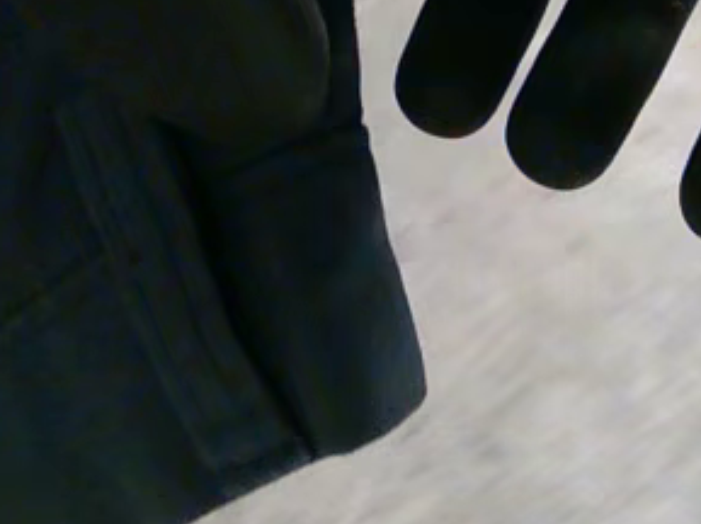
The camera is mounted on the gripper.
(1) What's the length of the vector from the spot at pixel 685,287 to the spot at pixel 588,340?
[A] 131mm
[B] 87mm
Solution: [B]
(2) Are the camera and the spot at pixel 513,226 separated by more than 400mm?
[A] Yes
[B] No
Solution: [A]
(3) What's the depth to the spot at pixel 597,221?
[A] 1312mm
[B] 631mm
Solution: [B]
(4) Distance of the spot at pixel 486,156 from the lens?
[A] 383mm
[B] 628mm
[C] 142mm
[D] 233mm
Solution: [B]
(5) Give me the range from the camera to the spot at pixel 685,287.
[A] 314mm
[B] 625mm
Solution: [B]
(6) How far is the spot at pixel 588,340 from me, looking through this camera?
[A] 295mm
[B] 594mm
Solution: [B]
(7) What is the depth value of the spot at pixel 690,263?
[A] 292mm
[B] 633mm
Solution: [B]
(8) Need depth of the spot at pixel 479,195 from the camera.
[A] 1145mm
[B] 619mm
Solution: [B]
